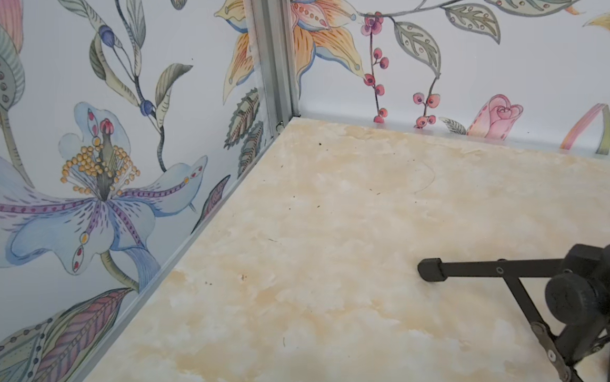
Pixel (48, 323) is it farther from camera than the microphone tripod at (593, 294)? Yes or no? Yes
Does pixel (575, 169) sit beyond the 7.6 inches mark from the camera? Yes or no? Yes
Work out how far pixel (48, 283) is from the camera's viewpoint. Roughly 27 centimeters
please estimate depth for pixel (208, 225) Roughly 33 centimeters
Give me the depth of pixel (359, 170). Roughly 37 centimeters
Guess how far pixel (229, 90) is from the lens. Roughly 42 centimeters
